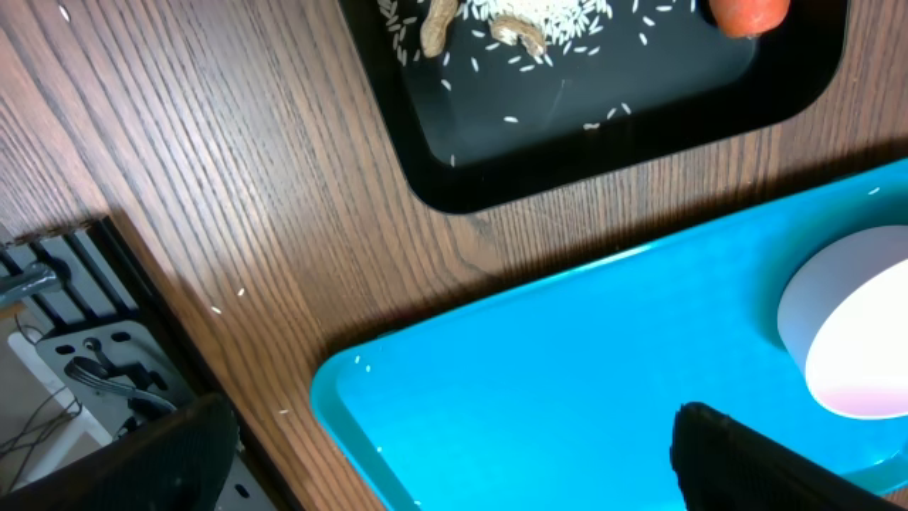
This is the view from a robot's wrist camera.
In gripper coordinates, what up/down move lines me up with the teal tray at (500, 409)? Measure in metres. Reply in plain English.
The gripper's vertical error to the teal tray at (500, 409), expressed in its own frame, is 0.172 meters down.

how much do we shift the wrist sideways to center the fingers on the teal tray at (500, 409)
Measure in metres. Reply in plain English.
The left/right gap between the gripper fingers and the teal tray at (500, 409) measures 0.032 meters right.

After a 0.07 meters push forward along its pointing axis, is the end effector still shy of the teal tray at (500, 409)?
yes

